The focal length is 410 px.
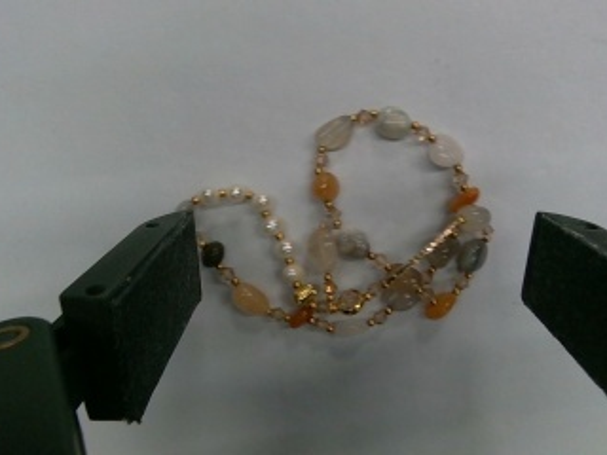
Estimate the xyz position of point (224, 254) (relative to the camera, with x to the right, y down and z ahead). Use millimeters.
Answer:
(-22, 8, 118)

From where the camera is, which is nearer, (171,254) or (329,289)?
(171,254)

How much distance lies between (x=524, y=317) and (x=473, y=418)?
0.114 feet

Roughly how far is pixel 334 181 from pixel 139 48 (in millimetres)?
64

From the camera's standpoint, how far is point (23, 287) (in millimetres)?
119

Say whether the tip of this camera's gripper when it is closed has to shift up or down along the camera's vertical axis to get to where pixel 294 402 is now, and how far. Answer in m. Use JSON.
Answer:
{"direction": "down", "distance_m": 0.051}

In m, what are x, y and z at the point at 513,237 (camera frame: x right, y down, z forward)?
(0.062, 0.003, 0.118)

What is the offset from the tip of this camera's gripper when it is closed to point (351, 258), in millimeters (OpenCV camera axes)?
(-1, 7, 6)

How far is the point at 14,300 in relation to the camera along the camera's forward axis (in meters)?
0.119

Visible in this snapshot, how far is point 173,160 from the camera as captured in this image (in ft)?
0.379

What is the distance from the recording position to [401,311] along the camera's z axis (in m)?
0.120

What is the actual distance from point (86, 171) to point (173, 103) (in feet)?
0.101

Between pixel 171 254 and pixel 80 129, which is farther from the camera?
pixel 80 129

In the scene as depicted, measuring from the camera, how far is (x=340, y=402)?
123mm

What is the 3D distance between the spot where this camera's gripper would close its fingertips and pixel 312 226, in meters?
0.014

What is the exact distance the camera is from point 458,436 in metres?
0.124

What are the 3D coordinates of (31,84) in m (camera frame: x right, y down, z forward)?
(-0.073, -0.039, 0.114)

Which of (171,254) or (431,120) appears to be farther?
(431,120)

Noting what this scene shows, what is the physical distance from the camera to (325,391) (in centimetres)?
12.3

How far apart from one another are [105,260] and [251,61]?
0.068m

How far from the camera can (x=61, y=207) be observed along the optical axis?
0.117m

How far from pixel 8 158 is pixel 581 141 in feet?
0.531

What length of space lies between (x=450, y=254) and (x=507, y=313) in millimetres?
28

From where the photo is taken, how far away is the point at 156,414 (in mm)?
123

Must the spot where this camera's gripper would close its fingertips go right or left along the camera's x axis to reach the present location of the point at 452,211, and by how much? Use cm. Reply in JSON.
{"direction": "right", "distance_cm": 2.8}
